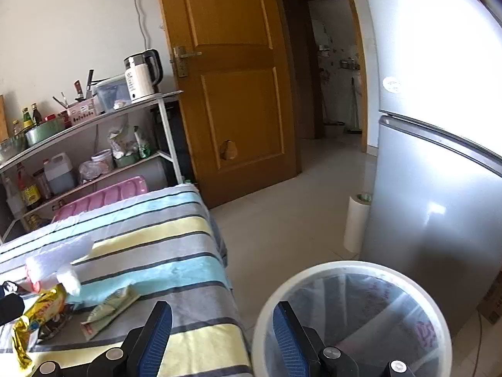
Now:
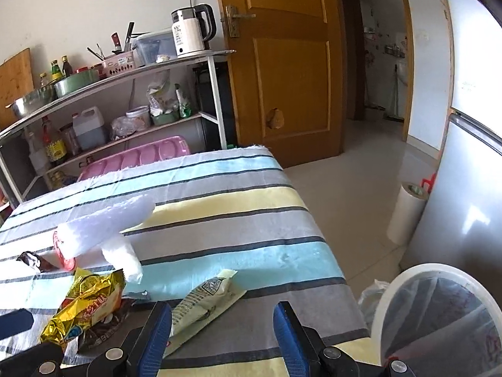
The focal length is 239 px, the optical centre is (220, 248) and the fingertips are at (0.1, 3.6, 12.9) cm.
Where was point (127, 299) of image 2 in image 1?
[68, 304]
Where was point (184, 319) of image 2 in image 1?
[97, 313]
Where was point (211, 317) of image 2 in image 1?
[117, 313]
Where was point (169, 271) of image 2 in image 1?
[99, 286]
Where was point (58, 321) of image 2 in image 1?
[25, 317]
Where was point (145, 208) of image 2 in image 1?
[86, 244]
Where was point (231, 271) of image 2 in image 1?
[131, 282]
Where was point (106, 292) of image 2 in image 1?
[53, 298]
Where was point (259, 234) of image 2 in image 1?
[161, 255]
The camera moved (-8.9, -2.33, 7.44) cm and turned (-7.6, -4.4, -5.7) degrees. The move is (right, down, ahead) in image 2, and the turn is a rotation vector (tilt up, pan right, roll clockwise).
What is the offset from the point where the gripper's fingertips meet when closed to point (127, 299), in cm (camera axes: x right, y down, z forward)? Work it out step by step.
Same point in image 1: (68, 304)
Lens distortion: too large to triangulate
Depth by eye ≈ 17.2 cm
Right of the camera ≈ -7.3 cm
Down from the camera ≈ 3.9 cm
Offset = (right, down, depth) − fingertips = (-7.3, 3.9, 17.2) − (0.1, 3.6, 12.9) = (-7.4, 0.3, 4.3) cm
Would closing now pinch that exact spot? no
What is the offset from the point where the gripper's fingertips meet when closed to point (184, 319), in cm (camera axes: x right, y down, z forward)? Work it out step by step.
Same point in image 1: (97, 313)
Lens distortion: too large to triangulate
Depth by eye ≈ 15.5 cm
Right of the camera ≈ -2.4 cm
Down from the camera ≈ 4.8 cm
Offset = (right, down, depth) − fingertips = (-2.4, 4.8, 15.5) − (0.1, 3.6, 12.9) = (-2.5, 1.2, 2.6) cm
Would closing now pinch that exact spot? no
